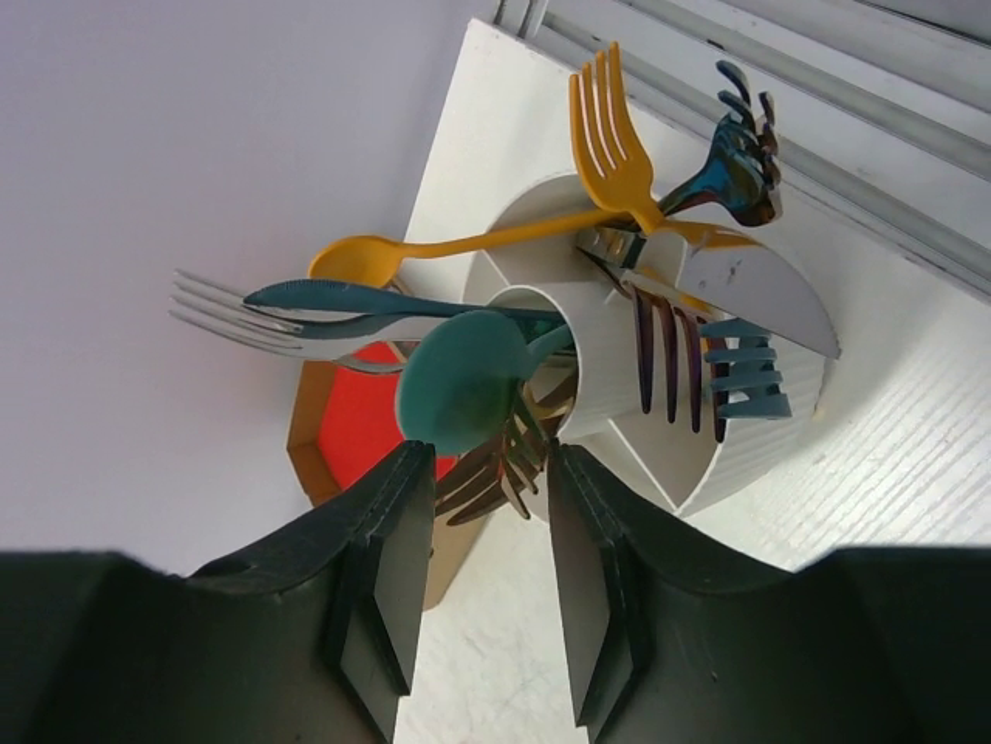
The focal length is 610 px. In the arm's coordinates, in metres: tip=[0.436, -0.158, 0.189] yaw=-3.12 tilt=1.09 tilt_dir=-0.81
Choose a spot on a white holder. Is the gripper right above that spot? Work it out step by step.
White holder: at (744, 456)
Spot straight below the gripper: (821, 375)
Offset right in the picture ~ 0.008 m, after correcting for the viewing angle (in raw pixels, the point is left of the landing spot)
Offset up in the picture ~ -0.021 m
Picture right, in the arm's axes = (cos(yaw), sin(yaw)) = (cos(-3.12), sin(-3.12)) = (-1.000, -0.022)
Picture up, in the arm's axes = (-sin(yaw), cos(yaw)) = (0.022, -1.000)
Move = offset right * picture right + offset up * picture up = 0.008 * (-1.000, -0.022) + (-0.021) * (0.022, -1.000) = (-0.008, 0.021) m
New position = tip + move = (0.436, -0.158) + (-0.008, 0.021) = (0.428, -0.137) m
Distance to move = sqrt((-0.008)**2 + 0.021**2) = 0.022 m
Lined up (within 0.02 m)? 0.022 >= 0.02, so no
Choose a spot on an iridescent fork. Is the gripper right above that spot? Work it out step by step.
Iridescent fork: at (519, 442)
Spot straight below the gripper: (821, 375)
Offset right in the picture ~ -0.018 m
Offset up in the picture ~ -0.008 m
Picture right, in the arm's axes = (cos(yaw), sin(yaw)) = (cos(-3.12), sin(-3.12)) = (-1.000, -0.022)
Picture up, in the arm's axes = (-sin(yaw), cos(yaw)) = (0.022, -1.000)
Move = offset right * picture right + offset up * picture up = -0.018 * (-1.000, -0.022) + (-0.008) * (0.022, -1.000) = (0.018, 0.008) m
New position = tip + move = (0.436, -0.158) + (0.018, 0.008) = (0.454, -0.150) m
Distance to move = sqrt(0.018**2 + 0.008**2) = 0.01970 m
Lined up (within 0.02 m)? 0.01970 < 0.02, so yes
